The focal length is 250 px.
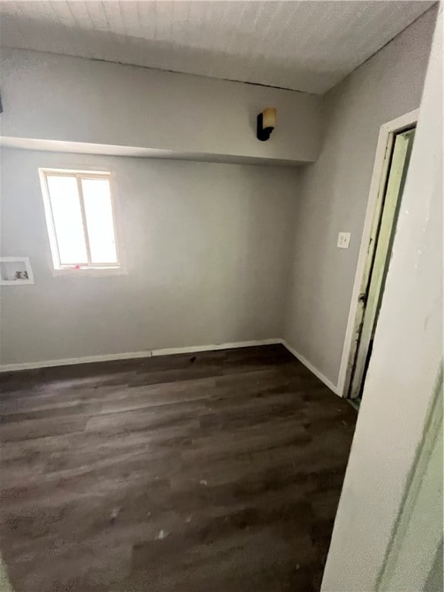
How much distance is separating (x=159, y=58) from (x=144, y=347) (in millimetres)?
2352

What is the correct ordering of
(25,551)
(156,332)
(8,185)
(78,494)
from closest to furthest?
(25,551) → (78,494) → (8,185) → (156,332)

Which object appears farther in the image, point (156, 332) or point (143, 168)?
point (156, 332)

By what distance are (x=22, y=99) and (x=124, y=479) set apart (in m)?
2.44

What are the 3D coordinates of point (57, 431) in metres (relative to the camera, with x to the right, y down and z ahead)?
(-1.10, 0.90, 1.67)

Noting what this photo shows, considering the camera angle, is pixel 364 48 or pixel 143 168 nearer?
pixel 364 48

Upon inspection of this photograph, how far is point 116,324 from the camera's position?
2463 millimetres

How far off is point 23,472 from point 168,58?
270 cm

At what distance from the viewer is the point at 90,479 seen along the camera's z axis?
1367 millimetres

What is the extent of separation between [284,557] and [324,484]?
44 centimetres

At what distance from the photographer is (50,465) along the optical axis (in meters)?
1.44

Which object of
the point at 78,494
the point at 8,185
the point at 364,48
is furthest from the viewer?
the point at 8,185

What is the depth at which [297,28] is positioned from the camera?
141 centimetres

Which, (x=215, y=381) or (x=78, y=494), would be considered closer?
(x=78, y=494)

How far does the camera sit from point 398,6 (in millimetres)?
1262

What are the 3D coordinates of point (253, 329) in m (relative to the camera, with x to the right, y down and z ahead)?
(0.37, 0.38, 2.88)

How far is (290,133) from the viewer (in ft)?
6.82

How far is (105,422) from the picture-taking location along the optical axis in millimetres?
1765

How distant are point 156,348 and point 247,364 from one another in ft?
3.17

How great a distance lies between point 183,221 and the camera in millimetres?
2369

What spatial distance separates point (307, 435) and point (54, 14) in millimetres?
2902

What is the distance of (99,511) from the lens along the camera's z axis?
1215 millimetres

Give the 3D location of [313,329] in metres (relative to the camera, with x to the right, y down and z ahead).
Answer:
(0.88, 0.32, 2.41)
